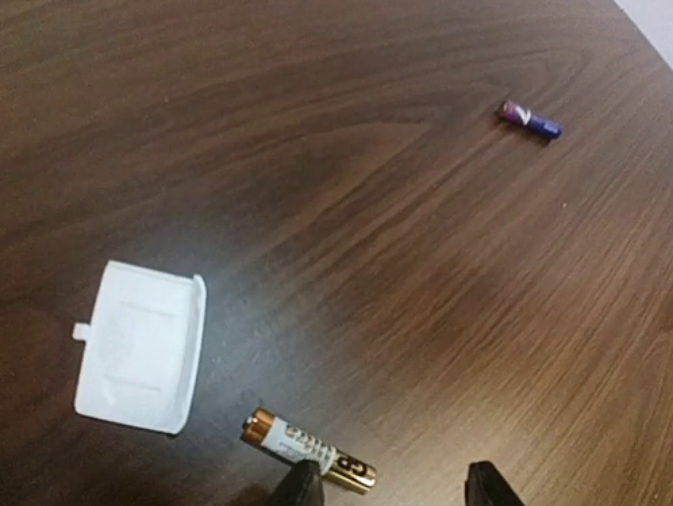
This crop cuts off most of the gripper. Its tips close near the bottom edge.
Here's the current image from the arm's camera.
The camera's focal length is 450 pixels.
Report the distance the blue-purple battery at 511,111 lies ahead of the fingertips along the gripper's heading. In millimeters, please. about 192 mm
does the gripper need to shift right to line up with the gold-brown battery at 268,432 no
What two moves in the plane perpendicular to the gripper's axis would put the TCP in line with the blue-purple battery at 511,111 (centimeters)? 6.6 cm to the right and 5.6 cm up
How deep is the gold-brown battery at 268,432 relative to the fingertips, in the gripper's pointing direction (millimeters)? about 26 mm
